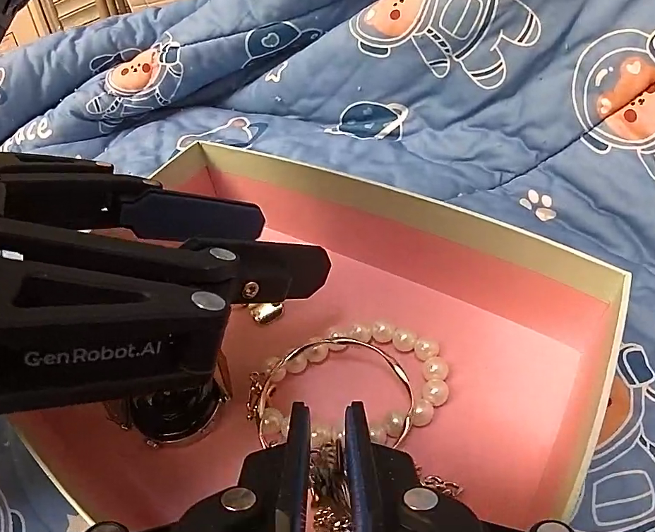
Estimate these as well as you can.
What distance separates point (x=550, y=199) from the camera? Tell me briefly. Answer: The camera is 8.2 inches from point (x=550, y=199).
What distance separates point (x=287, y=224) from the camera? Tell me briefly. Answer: The camera is 8.4 inches from point (x=287, y=224).
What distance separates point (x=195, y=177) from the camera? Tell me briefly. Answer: The camera is 8.3 inches from point (x=195, y=177).
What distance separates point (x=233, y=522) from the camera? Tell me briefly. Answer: The camera is 2.6 inches from point (x=233, y=522).
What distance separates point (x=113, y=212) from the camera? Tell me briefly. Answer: The camera is 5.4 inches from point (x=113, y=212).
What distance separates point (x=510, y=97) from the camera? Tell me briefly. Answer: The camera is 8.6 inches from point (x=510, y=97).
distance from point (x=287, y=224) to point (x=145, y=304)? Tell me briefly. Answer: My estimate is 5.6 inches.
